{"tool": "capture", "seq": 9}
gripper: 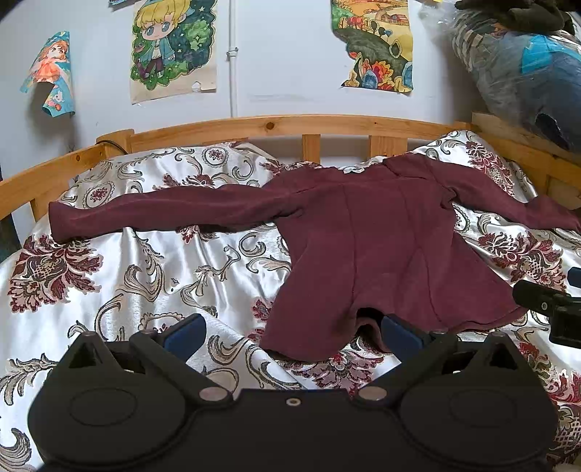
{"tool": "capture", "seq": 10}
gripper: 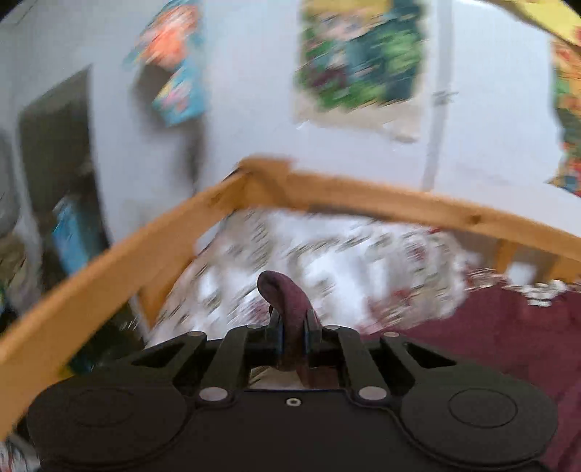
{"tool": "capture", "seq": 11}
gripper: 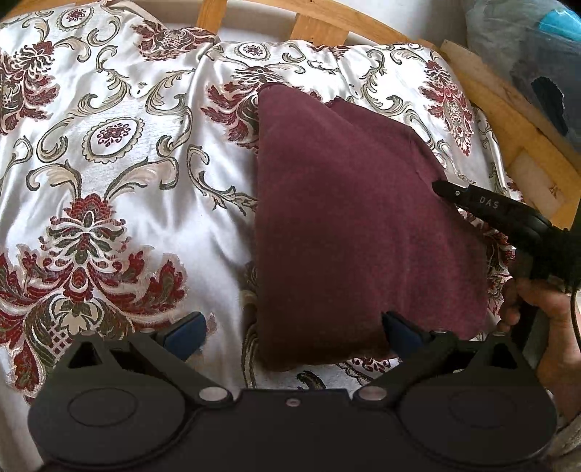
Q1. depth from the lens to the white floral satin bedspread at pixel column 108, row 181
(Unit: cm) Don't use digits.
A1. nineteen centimetres

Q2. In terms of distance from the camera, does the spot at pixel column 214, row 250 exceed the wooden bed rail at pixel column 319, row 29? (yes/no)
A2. no

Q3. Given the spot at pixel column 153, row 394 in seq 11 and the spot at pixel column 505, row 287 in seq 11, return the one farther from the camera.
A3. the spot at pixel column 505, row 287 in seq 11

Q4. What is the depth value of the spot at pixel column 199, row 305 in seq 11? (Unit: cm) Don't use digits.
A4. sixteen centimetres

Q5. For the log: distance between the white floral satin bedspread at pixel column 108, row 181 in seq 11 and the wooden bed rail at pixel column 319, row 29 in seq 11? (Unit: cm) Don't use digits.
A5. fifty centimetres

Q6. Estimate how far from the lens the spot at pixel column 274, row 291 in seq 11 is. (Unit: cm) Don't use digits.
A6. fifteen centimetres

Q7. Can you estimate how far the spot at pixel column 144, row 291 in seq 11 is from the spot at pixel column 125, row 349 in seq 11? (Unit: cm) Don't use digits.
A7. nine centimetres

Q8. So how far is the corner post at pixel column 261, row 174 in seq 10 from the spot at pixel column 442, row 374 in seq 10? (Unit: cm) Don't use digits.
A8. forty-eight centimetres

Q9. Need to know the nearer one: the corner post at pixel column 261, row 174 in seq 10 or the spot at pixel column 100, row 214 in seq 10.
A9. the corner post at pixel column 261, row 174 in seq 10

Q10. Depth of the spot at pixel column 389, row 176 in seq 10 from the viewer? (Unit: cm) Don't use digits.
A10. fifty-two centimetres

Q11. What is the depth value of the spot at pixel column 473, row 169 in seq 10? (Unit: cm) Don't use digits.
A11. forty-six centimetres

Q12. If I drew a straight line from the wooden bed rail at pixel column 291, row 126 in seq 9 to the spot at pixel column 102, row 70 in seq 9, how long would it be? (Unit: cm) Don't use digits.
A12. sixty-two centimetres

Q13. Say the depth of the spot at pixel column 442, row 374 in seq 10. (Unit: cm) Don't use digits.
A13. six centimetres

